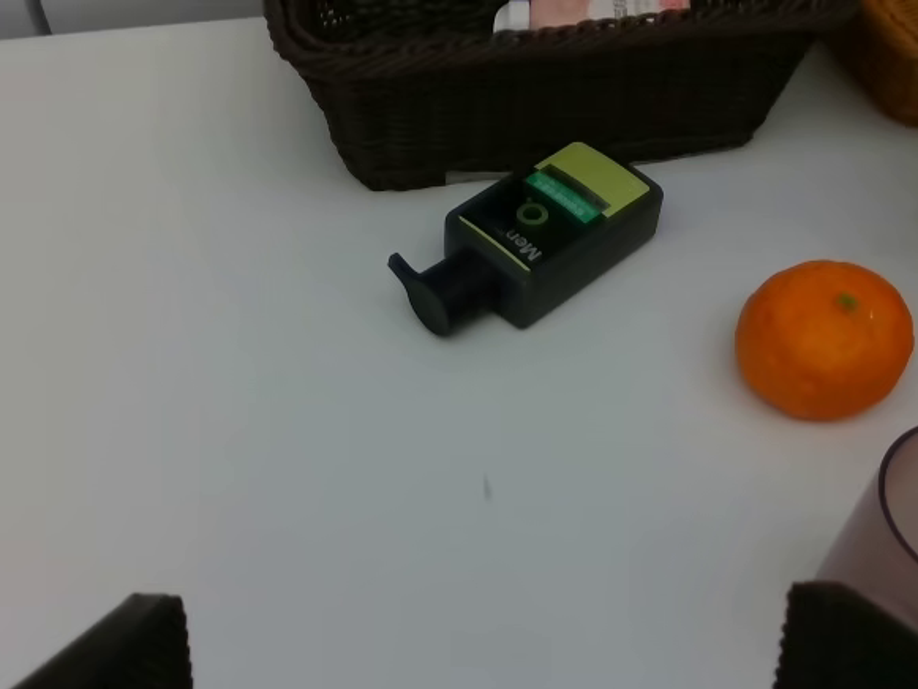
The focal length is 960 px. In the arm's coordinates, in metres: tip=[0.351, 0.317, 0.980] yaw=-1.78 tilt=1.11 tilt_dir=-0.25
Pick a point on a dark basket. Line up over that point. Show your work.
Dark basket: at (427, 98)
Going straight down, the gripper lands: below the image
Error right in the image ≈ -0.005 m
Error up in the image ≈ 0.359 m
Image right, in the arm's axes = (cos(yaw), sin(yaw)) = (cos(-1.78), sin(-1.78)) = (-0.208, -0.978)
Image up, in the arm's axes = (-sin(yaw), cos(yaw)) = (0.978, -0.208)
Move = error right × image right + error up × image up = -0.005 × (-0.208, -0.978) + 0.359 × (0.978, -0.208) = (0.352, -0.070) m
Target = tip + move = (0.351, 0.317) + (0.352, -0.070) = (0.703, 0.247) m
Distance to move = √(0.352² + (-0.070)²) = 0.359 m
Lined up already (within 0.02 m)? 0.359 ≥ 0.02, so no
